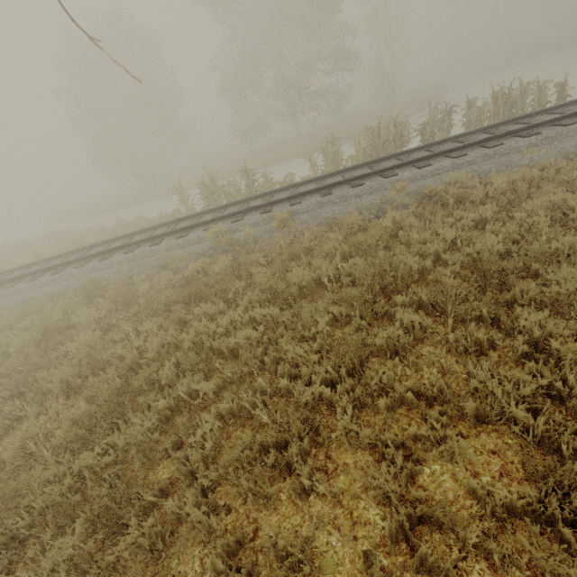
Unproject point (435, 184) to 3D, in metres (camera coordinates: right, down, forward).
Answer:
(3.86, -2.75, 7.61)

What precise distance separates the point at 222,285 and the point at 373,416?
4.47 m

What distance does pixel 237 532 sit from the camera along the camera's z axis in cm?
249

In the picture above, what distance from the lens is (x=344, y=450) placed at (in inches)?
124

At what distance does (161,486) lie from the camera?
10.6 feet

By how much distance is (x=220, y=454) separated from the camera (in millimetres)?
3527

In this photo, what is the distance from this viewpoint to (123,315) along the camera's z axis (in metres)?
6.84

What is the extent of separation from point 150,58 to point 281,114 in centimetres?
1430

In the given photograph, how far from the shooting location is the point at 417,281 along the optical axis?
5199 mm

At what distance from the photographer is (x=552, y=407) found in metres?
2.94

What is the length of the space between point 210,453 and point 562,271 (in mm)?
5134

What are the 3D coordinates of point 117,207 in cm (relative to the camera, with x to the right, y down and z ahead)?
(-1629, -770, 2752)

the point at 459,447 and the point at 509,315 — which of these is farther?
the point at 509,315

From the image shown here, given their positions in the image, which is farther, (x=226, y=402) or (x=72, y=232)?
(x=72, y=232)

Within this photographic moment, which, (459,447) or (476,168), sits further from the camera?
(476,168)

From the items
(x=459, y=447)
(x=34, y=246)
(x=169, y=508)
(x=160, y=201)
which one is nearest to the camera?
(x=459, y=447)

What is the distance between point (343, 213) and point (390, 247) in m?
2.17

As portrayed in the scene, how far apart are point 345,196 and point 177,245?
5.51 metres

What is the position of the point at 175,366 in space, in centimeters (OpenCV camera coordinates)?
(-201, 139, 513)

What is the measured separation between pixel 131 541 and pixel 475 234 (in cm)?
644

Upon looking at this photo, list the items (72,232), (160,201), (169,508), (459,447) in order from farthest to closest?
(160,201)
(72,232)
(169,508)
(459,447)

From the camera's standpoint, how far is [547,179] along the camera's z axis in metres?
6.61

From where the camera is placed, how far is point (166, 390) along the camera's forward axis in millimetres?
4457
